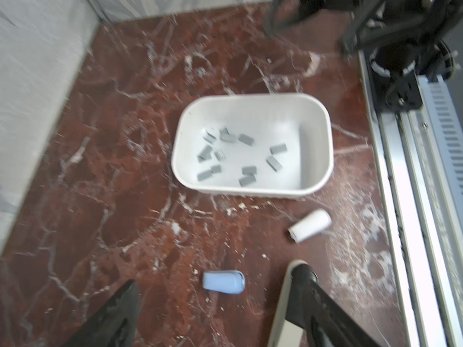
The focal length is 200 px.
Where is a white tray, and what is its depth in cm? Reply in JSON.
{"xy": [252, 99], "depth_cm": 35.8}
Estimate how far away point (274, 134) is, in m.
0.392
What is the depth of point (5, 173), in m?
0.452
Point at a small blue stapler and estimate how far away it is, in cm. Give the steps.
Pixel: (223, 282)
Endpoints: (202, 282), (245, 282)
Size in the image = 245 - 202 = 43 px
Physical size ≈ 6.3 cm
Depth = focal length · physical size / size in the image = 200 · 6.3 / 43 = 29.3 cm
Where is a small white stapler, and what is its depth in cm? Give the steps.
Pixel: (309, 225)
Endpoints: (291, 238), (328, 213)
Size in the image = √((328 - 291)² + (238 - 213)²) = 45 px
Physical size ≈ 6.3 cm
Depth = focal length · physical size / size in the image = 200 · 6.3 / 45 = 28.0 cm
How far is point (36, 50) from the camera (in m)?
0.512
